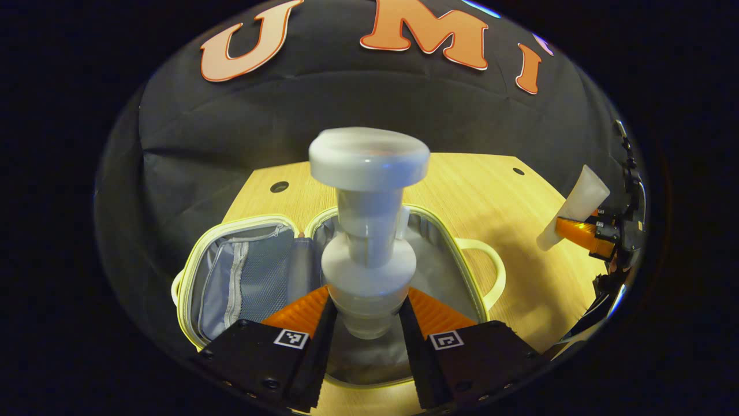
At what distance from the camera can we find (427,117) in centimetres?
48.9

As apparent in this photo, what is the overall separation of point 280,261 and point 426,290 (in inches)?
9.35

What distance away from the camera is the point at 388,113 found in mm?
464

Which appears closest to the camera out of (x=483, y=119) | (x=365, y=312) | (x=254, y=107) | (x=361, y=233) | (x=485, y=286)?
(x=361, y=233)

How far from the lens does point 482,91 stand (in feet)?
1.335

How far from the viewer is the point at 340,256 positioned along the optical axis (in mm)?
92

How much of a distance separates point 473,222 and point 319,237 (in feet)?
1.128

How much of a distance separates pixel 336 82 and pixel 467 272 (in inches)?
20.82

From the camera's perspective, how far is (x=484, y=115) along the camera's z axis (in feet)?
1.649

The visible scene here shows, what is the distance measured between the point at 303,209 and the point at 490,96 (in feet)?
2.438

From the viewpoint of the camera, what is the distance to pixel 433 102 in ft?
1.461

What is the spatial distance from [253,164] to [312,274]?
0.510m

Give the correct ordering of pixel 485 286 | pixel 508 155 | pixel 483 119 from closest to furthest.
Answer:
1. pixel 485 286
2. pixel 483 119
3. pixel 508 155

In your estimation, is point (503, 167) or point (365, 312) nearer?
point (365, 312)

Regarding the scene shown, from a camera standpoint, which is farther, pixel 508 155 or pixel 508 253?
pixel 508 155

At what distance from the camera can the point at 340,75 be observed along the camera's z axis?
1.106 ft

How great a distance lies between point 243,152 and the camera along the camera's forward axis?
46.5 cm

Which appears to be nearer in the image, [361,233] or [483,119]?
[361,233]

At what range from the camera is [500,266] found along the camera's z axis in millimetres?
288

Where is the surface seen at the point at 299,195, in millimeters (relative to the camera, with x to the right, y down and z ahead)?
(-188, -48, 475)

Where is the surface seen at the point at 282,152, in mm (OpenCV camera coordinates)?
(-273, -208, 513)

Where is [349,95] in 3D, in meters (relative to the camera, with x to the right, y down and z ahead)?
(-0.052, -0.342, 0.393)

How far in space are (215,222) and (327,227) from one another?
60.0cm
